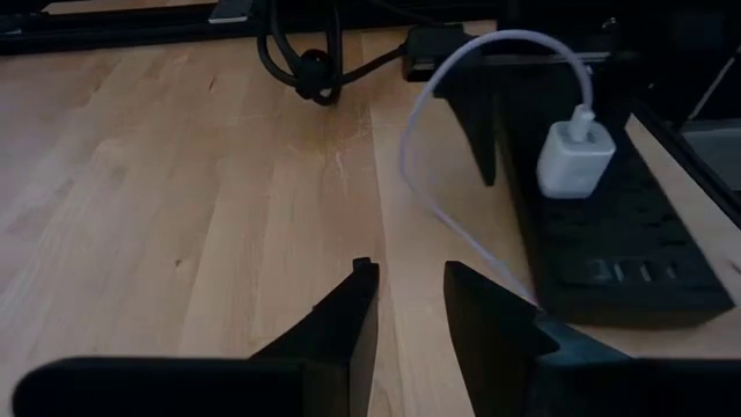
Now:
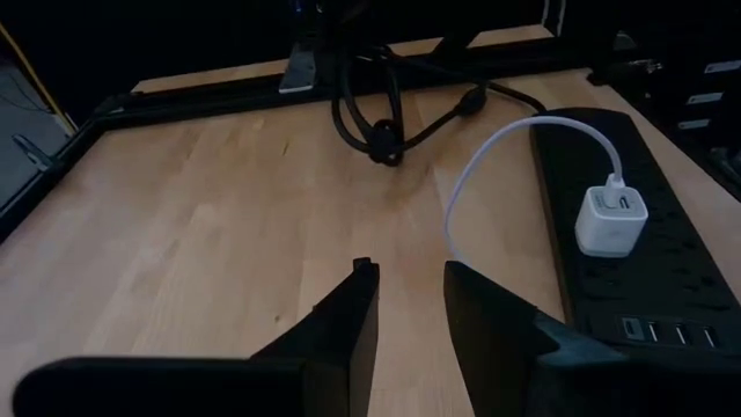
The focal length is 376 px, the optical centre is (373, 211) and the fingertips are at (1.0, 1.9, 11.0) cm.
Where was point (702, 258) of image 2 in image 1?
[660, 197]
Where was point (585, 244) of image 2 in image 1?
[547, 186]
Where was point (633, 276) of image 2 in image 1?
[597, 217]
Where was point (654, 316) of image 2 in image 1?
[620, 257]
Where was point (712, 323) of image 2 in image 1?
[673, 259]
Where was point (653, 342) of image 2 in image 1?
[619, 282]
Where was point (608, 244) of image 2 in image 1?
[571, 184]
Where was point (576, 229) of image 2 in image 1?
[537, 169]
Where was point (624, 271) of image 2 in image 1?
[587, 212]
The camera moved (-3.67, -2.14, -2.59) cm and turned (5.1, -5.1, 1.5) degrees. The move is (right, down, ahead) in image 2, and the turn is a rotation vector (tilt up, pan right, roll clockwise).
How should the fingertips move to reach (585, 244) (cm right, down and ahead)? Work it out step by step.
Match in image 1: (547, 186)
Lens distortion: small
Without the rotation = (547, 186) rotated by (-5.1, 5.1, -1.5) degrees = (589, 214)
Shift in y = 214 - 244 = -30 px
Pixels from centre = 214 - 211 = 3 px
Depth = (focal length · move down - pixels from centre · move ahead) / shift = (376 · (-2.14) - 3 · (-2.59)) / (-30) = (-804.64 - (-7.77)) / (-30) = -796.87 / (-30) = 26.6 cm
Right of the camera = (x - centre x) · depth / focal length = (585 - 373) · 26.6 / 376 = 15.0 cm
Down from the camera = (y - centre y) · depth / focal length = (244 - 211) · 26.6 / 376 = 2.3 cm
From the fingertips = (right, down, depth) - fingertips = (15.0, 2.3, 26.6) - (1.0, 1.9, 11.0) = (14.0, 0.4, 15.6) cm
Between the fingers? no
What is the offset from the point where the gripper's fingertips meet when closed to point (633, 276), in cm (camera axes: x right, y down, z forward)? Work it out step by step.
Match in image 1: (597, 217)
Lens distortion: too large to triangulate
Depth ≈ 25.7 cm
Right of the camera ≈ 18.0 cm
Down from the camera ≈ 4.5 cm
From the fingertips = (right, down, depth) - fingertips = (18.0, 4.5, 25.7) - (1.0, 1.9, 11.0) = (17.0, 2.6, 14.7) cm
Between the fingers? no
